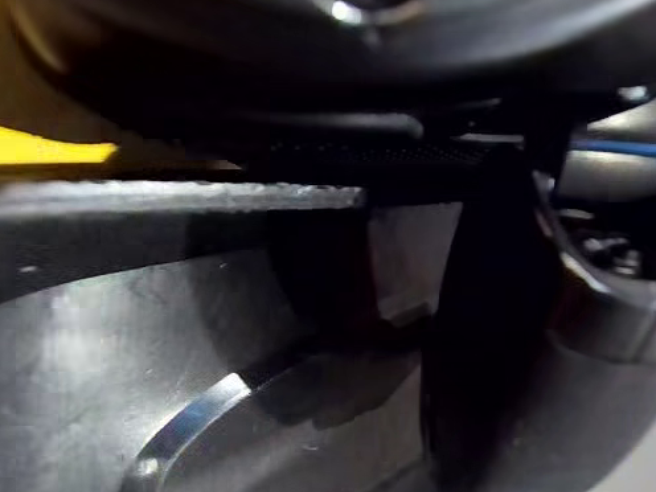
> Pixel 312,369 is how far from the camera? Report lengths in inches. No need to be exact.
The distance between the lens and pixel 312,369 is 4 inches.
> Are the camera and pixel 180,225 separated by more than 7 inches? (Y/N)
N.
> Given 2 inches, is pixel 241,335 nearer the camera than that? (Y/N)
N.
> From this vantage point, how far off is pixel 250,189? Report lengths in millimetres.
The camera sees pixel 250,189 at a depth of 69 millimetres.
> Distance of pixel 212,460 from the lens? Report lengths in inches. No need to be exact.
Measured from the camera, pixel 212,460 is 3 inches away.
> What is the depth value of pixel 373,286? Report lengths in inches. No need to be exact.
Along the camera's viewing axis, pixel 373,286 is 4 inches out.
